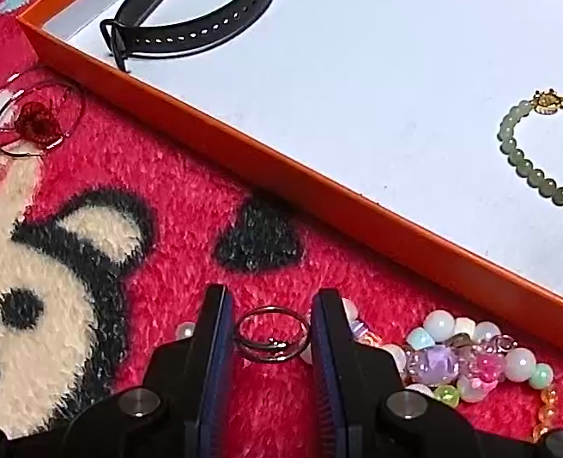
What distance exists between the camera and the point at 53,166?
0.687 ft

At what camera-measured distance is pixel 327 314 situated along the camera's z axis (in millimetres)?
116

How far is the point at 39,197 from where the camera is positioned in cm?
20.1

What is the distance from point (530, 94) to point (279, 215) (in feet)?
0.382

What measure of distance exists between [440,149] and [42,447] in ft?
0.539

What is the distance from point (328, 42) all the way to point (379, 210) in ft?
0.369

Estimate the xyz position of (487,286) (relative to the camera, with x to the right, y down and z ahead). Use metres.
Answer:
(0.058, 0.017, 0.141)

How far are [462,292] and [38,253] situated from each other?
150 mm

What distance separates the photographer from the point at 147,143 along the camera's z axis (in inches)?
8.27

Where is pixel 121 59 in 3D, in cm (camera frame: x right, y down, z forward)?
(-7.5, -7.7, 22.8)

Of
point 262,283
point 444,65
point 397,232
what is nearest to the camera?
point 397,232

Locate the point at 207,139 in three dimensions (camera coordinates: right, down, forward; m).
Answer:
(-0.026, -0.031, 0.182)

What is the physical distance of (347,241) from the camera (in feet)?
0.582

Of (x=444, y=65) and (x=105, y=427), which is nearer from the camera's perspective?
(x=105, y=427)

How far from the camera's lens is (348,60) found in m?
0.219

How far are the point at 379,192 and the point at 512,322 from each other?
6.5 cm

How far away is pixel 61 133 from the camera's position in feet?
0.718

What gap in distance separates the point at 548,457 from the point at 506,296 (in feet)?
0.243

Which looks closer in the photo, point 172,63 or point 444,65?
point 444,65

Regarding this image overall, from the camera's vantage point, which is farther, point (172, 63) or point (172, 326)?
point (172, 63)

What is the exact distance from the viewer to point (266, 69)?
0.222 metres

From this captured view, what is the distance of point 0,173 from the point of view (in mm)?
211

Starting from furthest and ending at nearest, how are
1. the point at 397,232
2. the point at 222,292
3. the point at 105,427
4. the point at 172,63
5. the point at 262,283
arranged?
the point at 172,63
the point at 262,283
the point at 397,232
the point at 222,292
the point at 105,427
